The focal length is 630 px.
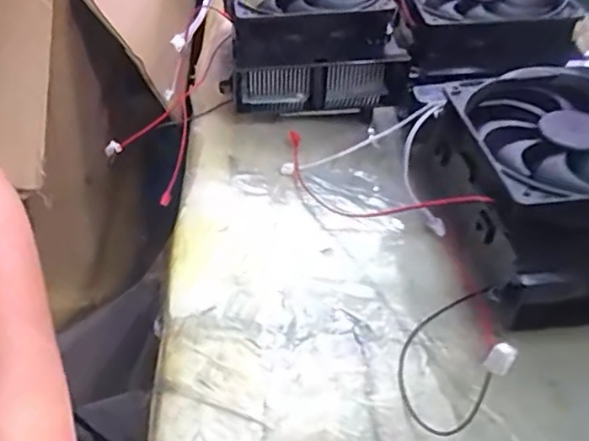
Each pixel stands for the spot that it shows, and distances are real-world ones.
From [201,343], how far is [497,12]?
369mm

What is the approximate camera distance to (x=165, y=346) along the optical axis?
347mm

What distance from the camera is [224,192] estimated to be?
1.459 feet

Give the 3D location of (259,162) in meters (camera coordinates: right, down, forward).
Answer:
(-0.027, -0.043, 0.468)

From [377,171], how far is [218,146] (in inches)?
4.78

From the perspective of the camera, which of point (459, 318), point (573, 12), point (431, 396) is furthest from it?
point (573, 12)

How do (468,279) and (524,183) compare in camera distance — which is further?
(468,279)

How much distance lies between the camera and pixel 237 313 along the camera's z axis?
1.200ft

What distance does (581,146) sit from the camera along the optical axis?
38.1 cm

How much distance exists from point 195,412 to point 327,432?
6.7cm

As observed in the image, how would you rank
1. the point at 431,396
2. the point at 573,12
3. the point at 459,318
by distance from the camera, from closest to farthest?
the point at 431,396 < the point at 459,318 < the point at 573,12

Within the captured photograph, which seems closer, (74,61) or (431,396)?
(431,396)

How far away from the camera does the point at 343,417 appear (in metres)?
0.330

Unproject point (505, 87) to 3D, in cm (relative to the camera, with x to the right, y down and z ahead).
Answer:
(13.8, -8.9, 43.3)

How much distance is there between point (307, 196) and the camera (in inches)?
17.61

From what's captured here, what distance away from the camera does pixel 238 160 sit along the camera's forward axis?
1.530 feet

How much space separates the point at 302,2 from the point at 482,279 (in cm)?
24.8

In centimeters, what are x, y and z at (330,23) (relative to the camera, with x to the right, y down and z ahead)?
(2.6, -14.9, 47.2)

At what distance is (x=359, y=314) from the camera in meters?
0.377

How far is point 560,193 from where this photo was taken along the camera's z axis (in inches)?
13.75

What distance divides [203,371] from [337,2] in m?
0.300

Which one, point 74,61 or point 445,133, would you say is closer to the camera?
point 445,133

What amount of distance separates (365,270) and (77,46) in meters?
0.406
